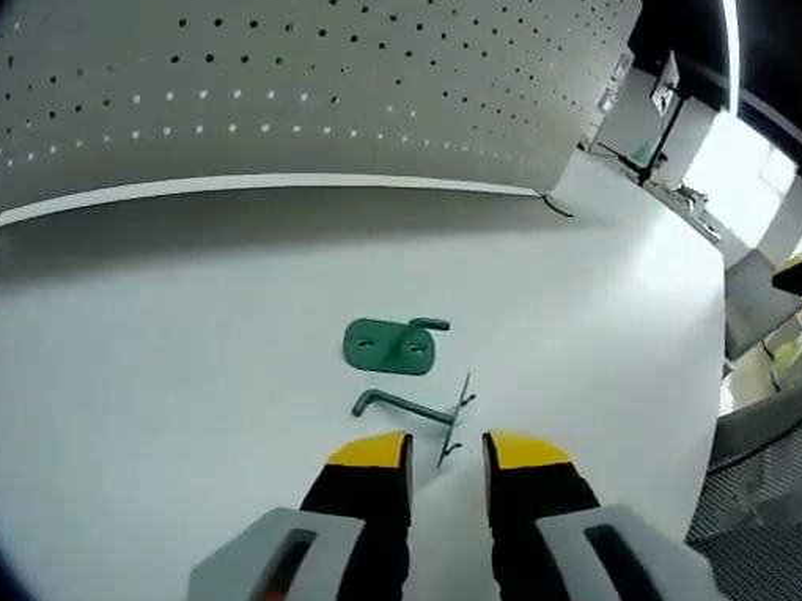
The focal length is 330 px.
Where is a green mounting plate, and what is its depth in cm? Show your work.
Pixel: (376, 346)
Endpoints: (343, 345), (434, 347)
Size in pixels = √((434 - 343)² + (347 - 345)²) = 91 px
True size ≈ 4.4 cm
Depth = focal length × true size / size in pixels = 330 × 4.4 / 91 = 16.0 cm
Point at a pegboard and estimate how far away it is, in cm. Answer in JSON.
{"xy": [304, 58], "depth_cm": 18.5}
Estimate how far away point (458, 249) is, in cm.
26.4
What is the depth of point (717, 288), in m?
0.592
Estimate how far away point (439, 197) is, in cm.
33.4
